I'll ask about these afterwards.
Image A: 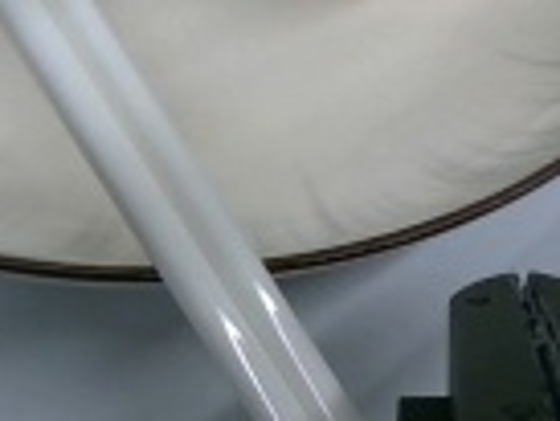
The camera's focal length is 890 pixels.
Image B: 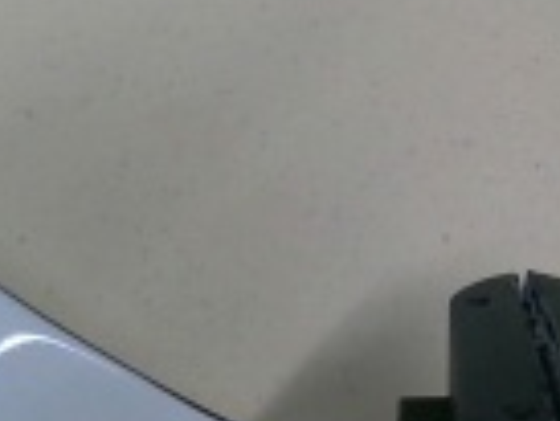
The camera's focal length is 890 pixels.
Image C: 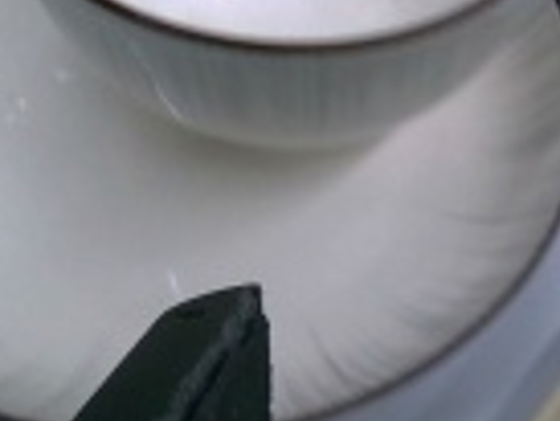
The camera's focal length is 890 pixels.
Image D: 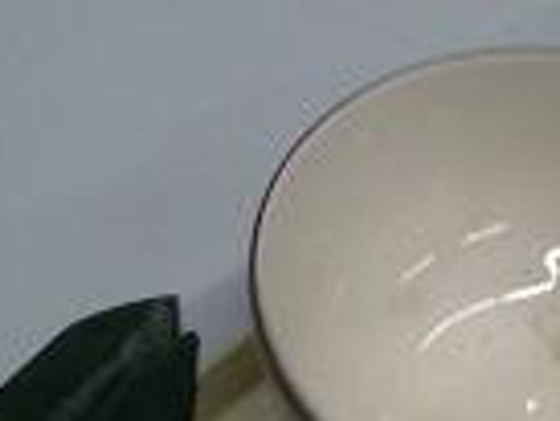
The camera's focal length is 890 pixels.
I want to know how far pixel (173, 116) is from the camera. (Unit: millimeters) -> 287 mm.
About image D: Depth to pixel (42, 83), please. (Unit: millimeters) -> 301 mm.
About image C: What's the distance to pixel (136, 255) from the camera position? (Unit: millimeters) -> 213 mm.
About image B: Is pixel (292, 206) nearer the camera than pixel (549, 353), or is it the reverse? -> Pixel (549, 353).
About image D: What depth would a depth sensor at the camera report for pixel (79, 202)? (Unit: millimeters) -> 265 mm.
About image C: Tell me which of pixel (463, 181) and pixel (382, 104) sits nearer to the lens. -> Pixel (382, 104).
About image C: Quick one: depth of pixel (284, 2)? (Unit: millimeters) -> 234 mm.
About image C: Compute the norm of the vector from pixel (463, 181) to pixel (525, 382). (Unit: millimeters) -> 51 mm.
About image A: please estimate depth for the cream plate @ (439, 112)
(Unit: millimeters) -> 148 mm.
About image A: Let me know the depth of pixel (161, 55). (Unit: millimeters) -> 157 mm.
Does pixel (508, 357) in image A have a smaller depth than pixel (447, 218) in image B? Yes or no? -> Yes.
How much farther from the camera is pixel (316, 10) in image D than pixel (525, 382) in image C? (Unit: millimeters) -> 123 mm.
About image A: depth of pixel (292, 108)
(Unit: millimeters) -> 151 mm.
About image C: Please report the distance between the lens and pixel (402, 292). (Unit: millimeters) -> 201 mm.
